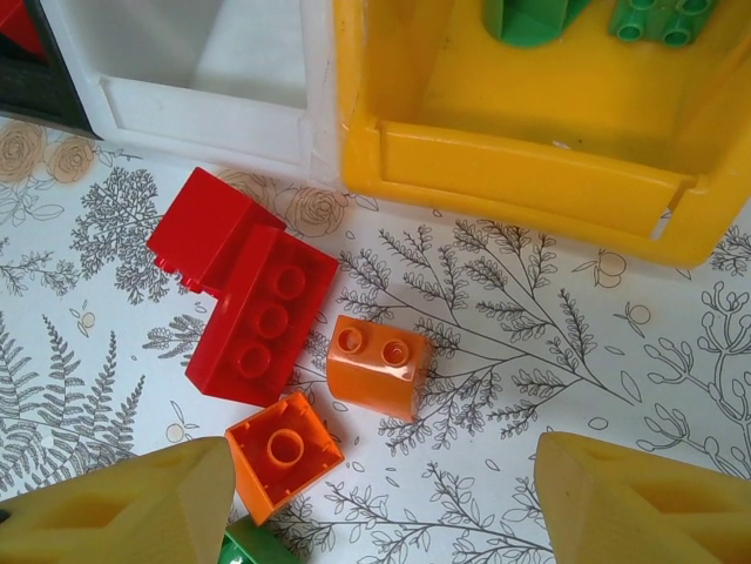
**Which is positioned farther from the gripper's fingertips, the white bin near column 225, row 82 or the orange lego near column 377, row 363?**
white bin

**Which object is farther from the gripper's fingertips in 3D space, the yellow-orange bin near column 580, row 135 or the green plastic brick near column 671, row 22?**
green plastic brick

